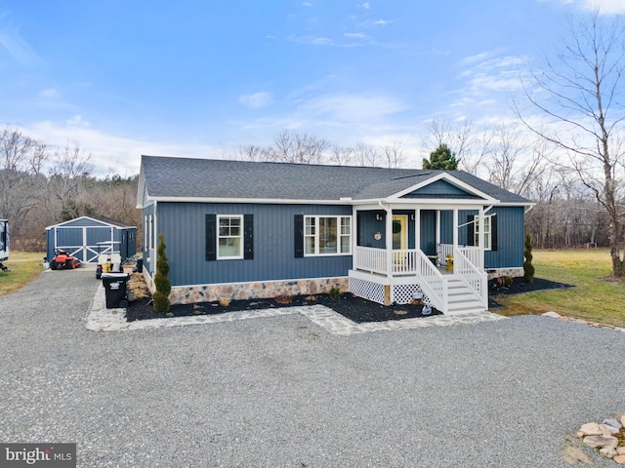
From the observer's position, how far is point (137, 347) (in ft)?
23.6

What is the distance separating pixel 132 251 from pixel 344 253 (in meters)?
17.0

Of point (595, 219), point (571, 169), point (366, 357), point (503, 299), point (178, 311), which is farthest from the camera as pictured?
point (595, 219)

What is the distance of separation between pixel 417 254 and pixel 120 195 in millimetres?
31150

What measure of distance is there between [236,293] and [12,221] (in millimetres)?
31563

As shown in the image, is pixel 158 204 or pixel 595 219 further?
pixel 595 219

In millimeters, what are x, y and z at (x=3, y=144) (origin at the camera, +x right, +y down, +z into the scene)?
(-26684, -7714, 33219)

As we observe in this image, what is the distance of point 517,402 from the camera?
196 inches

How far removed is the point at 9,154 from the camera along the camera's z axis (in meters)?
33.5

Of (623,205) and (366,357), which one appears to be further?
(623,205)

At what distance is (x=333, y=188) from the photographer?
12977 mm

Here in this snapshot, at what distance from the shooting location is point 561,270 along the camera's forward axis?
61.2 ft

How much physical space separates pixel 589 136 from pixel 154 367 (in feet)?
59.5

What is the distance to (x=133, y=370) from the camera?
6.05 m

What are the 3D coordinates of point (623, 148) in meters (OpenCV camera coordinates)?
(12.88, -3.54, 15.94)

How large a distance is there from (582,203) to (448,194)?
2657 centimetres

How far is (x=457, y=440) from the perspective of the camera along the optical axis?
13.4 feet

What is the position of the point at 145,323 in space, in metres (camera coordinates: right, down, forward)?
(-3.87, 2.08, 8.95)

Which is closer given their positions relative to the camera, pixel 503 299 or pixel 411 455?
pixel 411 455

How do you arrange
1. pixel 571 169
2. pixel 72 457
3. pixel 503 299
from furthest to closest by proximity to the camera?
pixel 571 169 > pixel 503 299 > pixel 72 457

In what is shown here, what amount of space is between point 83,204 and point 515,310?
29088 mm

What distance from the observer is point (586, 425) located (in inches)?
171

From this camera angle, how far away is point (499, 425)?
4.39m
